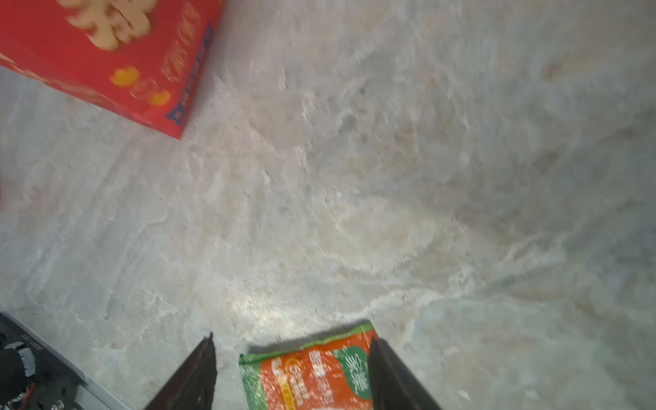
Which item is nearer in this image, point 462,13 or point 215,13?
point 462,13

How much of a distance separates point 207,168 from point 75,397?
331 millimetres

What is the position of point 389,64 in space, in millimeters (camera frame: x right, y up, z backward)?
(52, 115, -237)

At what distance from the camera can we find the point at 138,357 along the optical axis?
27.5cm

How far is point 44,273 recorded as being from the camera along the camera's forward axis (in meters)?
0.316

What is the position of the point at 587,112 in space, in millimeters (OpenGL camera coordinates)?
(178, 60, -210)

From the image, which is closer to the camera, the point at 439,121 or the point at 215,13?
the point at 439,121

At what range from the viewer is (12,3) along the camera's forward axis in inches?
4.54

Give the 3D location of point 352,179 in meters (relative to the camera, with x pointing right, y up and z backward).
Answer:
(0.019, 0.021, -0.239)

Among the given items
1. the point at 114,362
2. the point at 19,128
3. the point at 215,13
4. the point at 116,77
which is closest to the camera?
the point at 116,77

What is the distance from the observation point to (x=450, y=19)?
0.230 m

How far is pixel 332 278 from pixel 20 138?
1.682 ft

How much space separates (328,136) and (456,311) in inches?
6.75

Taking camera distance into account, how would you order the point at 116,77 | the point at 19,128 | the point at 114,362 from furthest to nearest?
the point at 19,128 → the point at 114,362 → the point at 116,77

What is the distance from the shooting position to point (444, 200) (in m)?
0.224

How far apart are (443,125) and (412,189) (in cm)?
5.4

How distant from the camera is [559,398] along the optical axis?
0.671ft

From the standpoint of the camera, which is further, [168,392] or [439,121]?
[439,121]

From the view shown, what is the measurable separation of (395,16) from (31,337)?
58.6cm

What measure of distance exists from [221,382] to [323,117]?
0.266 metres

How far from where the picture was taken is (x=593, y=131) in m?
0.209

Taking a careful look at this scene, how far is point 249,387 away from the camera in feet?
0.745

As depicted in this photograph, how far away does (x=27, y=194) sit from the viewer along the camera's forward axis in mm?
331
